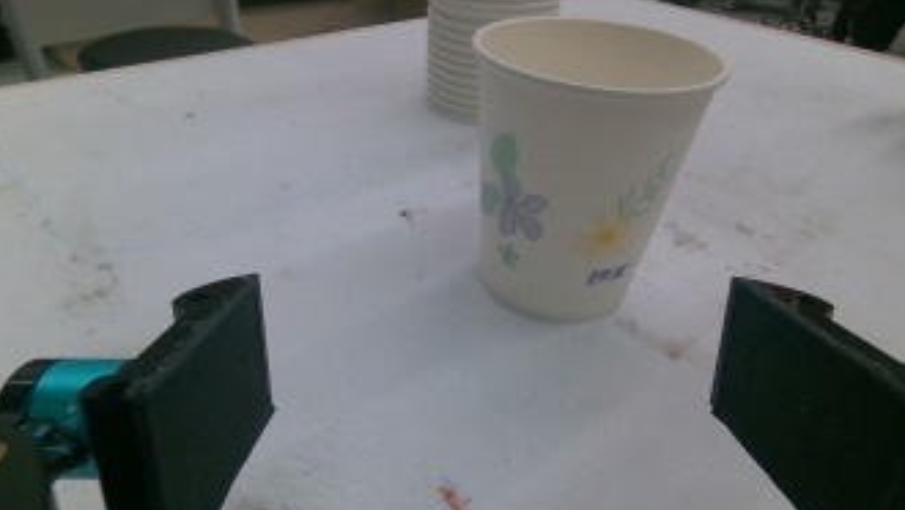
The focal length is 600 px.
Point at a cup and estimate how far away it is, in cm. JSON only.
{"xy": [599, 89], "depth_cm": 14.5}
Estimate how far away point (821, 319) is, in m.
0.08
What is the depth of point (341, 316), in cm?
19.7
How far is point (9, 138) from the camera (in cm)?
29.1
